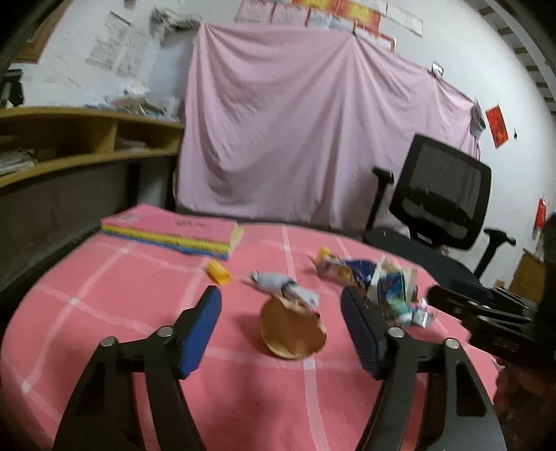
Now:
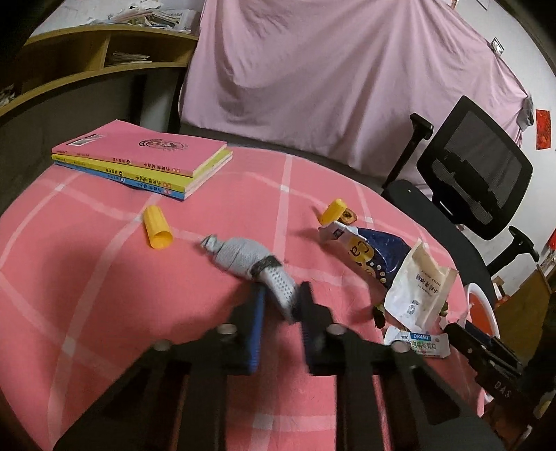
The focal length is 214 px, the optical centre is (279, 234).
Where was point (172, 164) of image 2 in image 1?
[213, 236]
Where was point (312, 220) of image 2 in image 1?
[310, 263]
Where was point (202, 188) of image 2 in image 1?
[235, 252]
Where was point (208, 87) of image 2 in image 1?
[198, 173]
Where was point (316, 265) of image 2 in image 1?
[319, 287]
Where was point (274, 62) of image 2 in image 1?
[252, 144]
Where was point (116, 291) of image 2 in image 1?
hidden
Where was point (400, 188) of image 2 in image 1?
[377, 233]
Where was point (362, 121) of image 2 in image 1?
[335, 184]
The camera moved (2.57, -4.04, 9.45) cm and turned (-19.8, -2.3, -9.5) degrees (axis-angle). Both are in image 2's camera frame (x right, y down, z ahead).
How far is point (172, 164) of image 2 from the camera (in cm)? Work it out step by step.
Match in image 1: (213, 236)
Lens distortion: too large to triangulate
Depth by eye ≈ 16.6 cm
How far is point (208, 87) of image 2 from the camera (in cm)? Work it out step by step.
Match in image 1: (198, 173)
Lens distortion: too large to triangulate
Depth by eye ≈ 73.9 cm
